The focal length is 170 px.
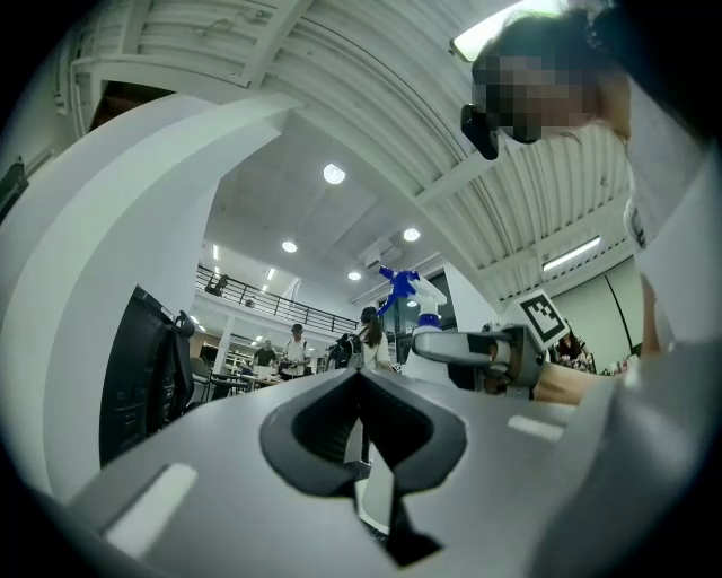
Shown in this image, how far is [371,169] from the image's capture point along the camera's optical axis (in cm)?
121.1

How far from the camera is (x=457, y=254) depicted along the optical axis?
1.986 m

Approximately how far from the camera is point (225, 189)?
3.965 metres

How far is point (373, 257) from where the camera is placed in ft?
18.289

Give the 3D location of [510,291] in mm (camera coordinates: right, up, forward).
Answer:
(3435, -69, 3175)

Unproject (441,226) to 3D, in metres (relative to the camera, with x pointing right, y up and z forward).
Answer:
(0.896, 0.694, 1.723)

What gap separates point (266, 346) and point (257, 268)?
3.856m

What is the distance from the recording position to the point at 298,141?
3126 millimetres

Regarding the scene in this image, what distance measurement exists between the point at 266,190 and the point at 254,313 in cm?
372.2

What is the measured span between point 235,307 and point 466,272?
5.859 meters

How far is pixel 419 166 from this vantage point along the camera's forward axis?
1342 mm

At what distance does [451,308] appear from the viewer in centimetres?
491.8

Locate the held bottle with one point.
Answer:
(424,304)

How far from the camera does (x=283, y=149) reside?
3.264 meters

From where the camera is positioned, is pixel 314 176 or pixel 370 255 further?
pixel 370 255

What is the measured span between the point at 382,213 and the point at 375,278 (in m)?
3.221

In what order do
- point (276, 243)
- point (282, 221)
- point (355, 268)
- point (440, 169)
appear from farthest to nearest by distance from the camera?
point (355, 268)
point (276, 243)
point (282, 221)
point (440, 169)

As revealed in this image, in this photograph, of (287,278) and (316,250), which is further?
(287,278)
